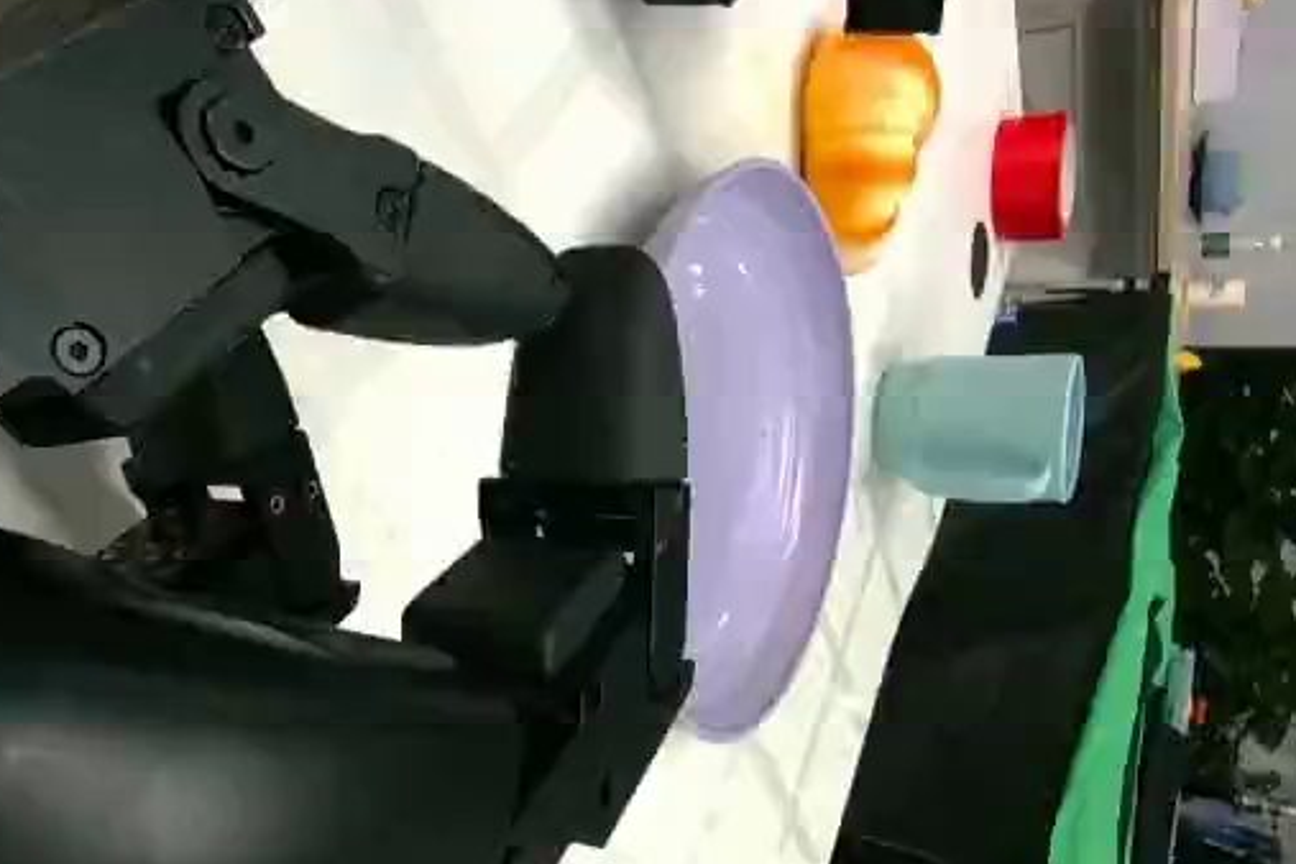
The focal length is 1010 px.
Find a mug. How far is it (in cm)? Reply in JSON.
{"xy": [980, 430], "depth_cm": 50.8}
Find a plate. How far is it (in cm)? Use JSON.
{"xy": [765, 453], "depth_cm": 40.0}
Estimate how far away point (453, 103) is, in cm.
23.8
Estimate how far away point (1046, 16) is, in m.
1.751
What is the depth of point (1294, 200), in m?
1.999
